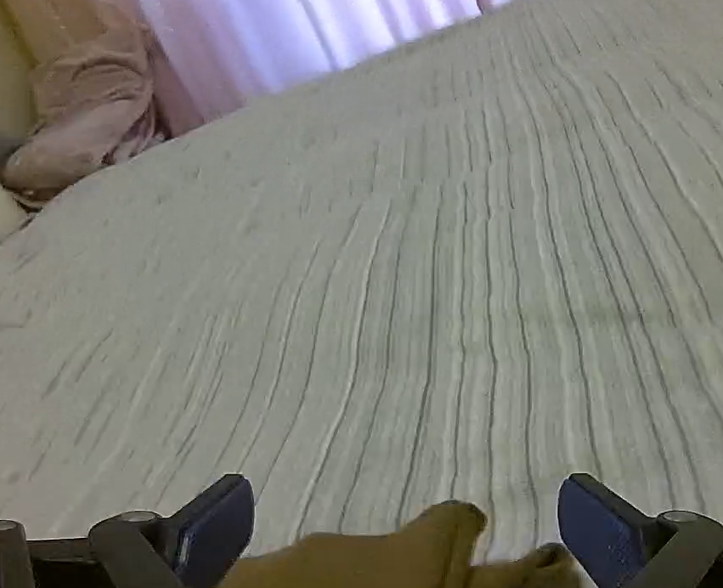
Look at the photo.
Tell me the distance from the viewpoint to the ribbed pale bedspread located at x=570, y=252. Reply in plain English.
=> The scene depth at the ribbed pale bedspread located at x=570, y=252 is 380 mm.
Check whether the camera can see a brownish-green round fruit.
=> No.
